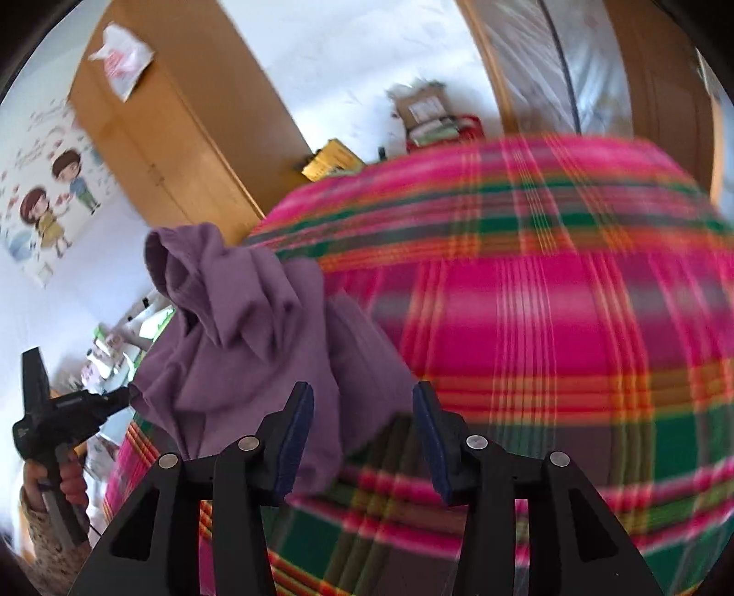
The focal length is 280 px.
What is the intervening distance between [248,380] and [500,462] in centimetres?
15.1

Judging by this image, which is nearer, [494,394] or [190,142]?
[494,394]

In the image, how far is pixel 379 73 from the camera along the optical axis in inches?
35.23

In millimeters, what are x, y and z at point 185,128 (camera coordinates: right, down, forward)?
(-674, -699, 721)

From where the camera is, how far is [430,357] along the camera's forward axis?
172 mm

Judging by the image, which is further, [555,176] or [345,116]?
[345,116]

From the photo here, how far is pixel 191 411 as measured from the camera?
0.173 metres

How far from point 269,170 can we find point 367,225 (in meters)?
0.993

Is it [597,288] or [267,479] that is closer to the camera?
[267,479]

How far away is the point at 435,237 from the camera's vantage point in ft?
0.821

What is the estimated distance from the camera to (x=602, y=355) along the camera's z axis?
118 mm

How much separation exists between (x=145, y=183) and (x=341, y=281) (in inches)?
55.90

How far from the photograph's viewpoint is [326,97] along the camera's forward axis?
3.432ft

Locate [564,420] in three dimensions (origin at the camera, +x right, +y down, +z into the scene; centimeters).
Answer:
(10.0, 5.3, 11.0)

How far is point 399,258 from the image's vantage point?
0.251 meters

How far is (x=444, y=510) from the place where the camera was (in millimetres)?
110

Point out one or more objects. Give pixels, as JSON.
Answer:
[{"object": "garment", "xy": [243, 335]}]

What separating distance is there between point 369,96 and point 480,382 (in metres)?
1.337
